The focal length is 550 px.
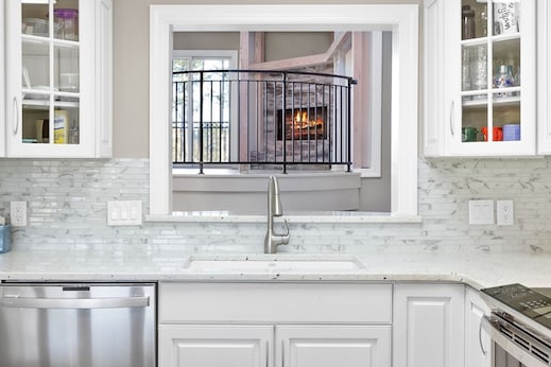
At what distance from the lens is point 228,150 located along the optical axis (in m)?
7.33

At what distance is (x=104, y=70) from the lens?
260 centimetres

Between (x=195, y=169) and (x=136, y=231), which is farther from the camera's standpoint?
(x=195, y=169)

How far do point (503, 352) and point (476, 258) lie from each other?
0.86m

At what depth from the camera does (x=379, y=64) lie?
5185mm

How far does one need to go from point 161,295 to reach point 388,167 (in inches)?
138

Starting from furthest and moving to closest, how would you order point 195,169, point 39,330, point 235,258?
1. point 195,169
2. point 235,258
3. point 39,330

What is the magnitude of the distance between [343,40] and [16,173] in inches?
170

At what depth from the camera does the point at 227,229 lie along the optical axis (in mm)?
2792

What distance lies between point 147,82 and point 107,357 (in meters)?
1.34

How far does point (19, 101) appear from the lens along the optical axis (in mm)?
2368

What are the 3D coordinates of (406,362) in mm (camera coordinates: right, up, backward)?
(533, -731, -2257)

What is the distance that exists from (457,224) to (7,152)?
217cm

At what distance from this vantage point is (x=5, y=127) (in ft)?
7.68

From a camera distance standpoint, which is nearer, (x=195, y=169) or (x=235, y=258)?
(x=235, y=258)

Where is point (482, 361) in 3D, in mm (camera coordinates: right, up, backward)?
(770, -663, -2068)

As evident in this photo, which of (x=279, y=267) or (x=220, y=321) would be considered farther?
(x=279, y=267)

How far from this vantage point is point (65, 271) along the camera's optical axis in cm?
223

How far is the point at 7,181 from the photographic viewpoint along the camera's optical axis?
8.99 ft

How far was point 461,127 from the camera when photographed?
2508 millimetres

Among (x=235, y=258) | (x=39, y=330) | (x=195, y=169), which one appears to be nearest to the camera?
(x=39, y=330)

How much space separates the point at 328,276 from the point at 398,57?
125 cm

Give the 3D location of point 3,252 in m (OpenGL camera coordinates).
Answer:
(-1.33, -0.34, -2.63)
